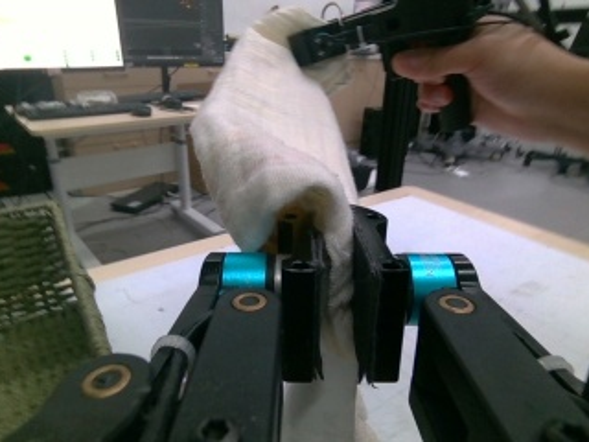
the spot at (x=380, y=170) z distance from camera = 5.5 feet
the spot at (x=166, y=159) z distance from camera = 6.6 feet
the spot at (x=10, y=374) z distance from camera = 1.1 feet
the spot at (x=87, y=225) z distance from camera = 6.9 feet
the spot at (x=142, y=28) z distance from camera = 5.6 feet
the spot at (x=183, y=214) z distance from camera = 7.0 feet
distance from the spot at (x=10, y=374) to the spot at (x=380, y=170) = 5.0 feet
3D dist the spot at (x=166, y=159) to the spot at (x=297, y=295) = 6.8 feet
